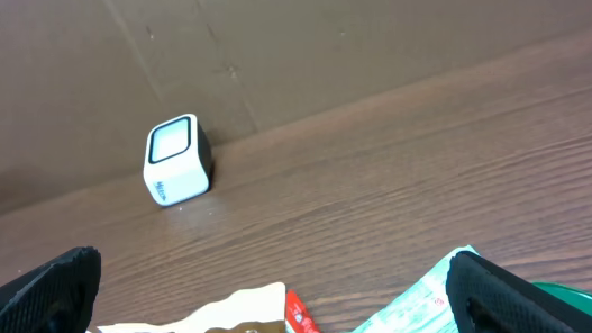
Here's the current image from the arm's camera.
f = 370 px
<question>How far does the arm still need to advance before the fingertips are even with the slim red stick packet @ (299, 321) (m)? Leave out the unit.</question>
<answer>0.121</answer>
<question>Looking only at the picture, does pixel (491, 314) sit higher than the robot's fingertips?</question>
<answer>no</answer>
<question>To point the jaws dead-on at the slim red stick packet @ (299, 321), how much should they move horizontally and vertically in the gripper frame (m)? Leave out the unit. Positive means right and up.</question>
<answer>[0.017, -0.172]</answer>
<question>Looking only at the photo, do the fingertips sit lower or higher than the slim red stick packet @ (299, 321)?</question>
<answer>higher</answer>
